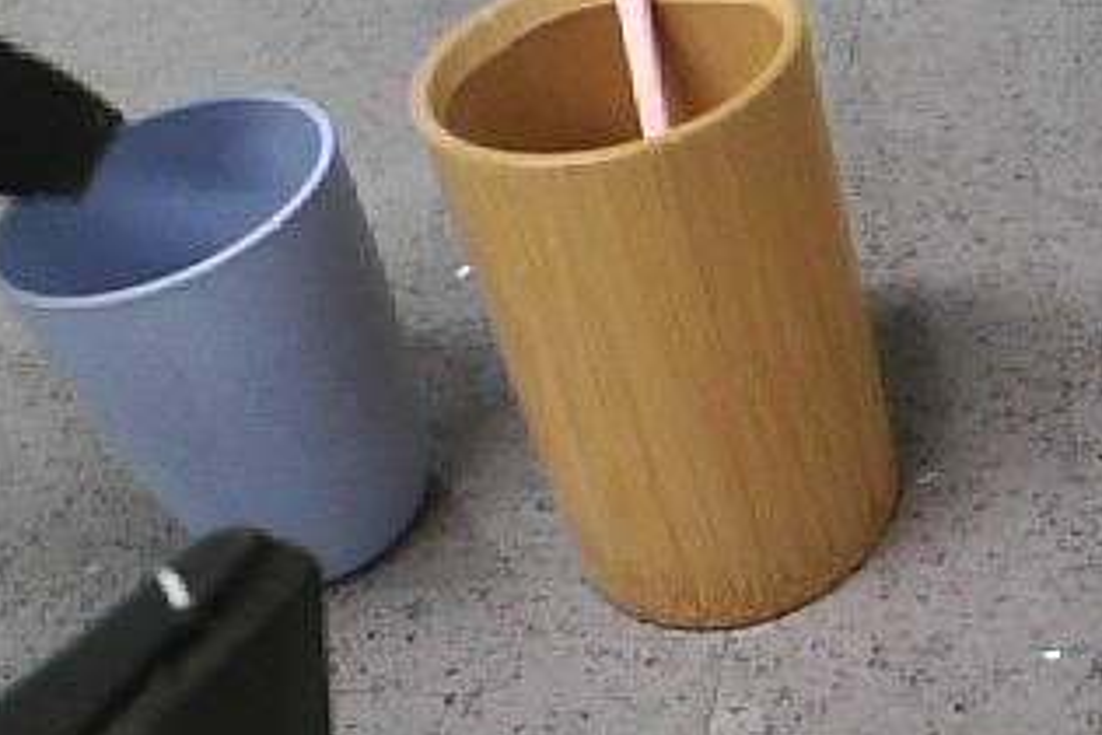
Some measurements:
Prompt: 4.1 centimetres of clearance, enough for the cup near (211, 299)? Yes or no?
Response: no

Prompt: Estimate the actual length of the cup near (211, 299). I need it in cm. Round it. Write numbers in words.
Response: twelve centimetres

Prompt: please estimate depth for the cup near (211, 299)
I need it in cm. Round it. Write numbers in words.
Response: thirty-six centimetres

